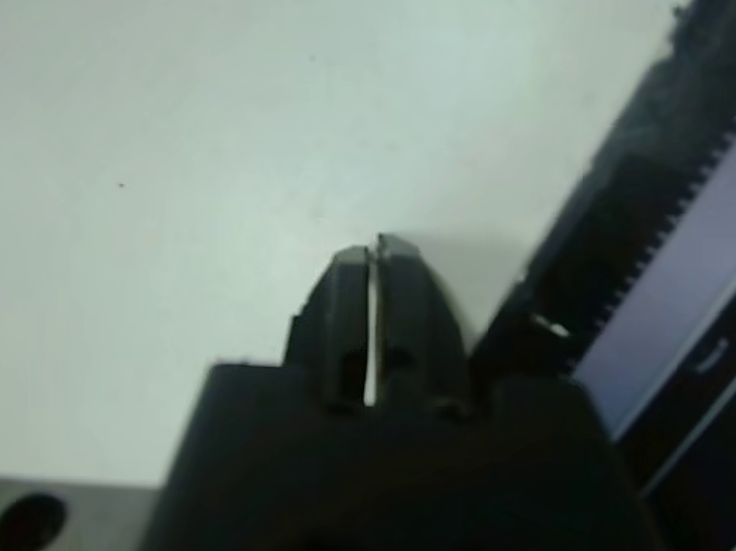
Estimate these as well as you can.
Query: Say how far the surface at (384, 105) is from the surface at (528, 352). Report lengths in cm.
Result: 8
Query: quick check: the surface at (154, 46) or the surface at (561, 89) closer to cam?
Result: surface at (561, 89)
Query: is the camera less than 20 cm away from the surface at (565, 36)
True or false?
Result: true
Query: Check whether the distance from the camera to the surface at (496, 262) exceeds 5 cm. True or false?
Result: true
